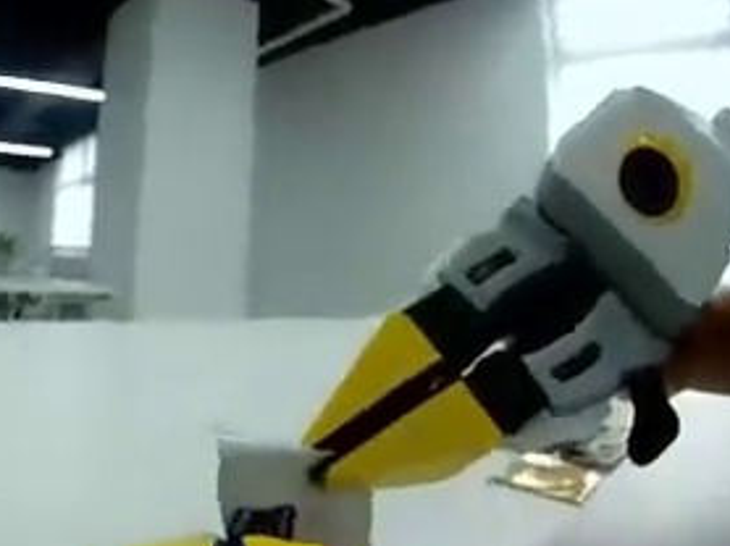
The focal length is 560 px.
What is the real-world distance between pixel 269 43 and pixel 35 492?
3.984m

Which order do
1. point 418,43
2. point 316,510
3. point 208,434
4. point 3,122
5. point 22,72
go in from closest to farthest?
point 316,510
point 208,434
point 418,43
point 22,72
point 3,122

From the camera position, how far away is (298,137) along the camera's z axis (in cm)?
393.9

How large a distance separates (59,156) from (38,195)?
1.449 ft

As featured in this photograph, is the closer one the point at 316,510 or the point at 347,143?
the point at 316,510

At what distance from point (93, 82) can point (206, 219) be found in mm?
2276

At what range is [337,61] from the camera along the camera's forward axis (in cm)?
371.7

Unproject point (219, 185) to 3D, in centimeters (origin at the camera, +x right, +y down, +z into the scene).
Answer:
(-78.7, -48.5, 294.6)

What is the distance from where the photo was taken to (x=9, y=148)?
4428 mm

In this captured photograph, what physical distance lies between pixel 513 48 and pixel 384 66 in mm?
920

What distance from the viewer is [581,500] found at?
288 mm

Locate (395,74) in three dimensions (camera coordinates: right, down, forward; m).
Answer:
(0.234, -1.242, 3.389)

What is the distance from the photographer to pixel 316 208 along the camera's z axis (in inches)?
149.23

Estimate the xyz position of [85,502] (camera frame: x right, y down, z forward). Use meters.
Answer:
(-0.130, 0.113, 0.228)

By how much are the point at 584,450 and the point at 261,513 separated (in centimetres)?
29.8

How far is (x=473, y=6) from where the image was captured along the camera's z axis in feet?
9.864

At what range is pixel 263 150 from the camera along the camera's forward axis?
418.4 cm

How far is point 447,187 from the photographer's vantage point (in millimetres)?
3117

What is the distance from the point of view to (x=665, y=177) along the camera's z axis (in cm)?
16.3

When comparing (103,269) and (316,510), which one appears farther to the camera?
(103,269)

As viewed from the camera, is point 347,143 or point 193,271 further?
point 347,143

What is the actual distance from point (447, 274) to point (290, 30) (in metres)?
3.879

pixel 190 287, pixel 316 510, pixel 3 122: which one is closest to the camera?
pixel 316 510
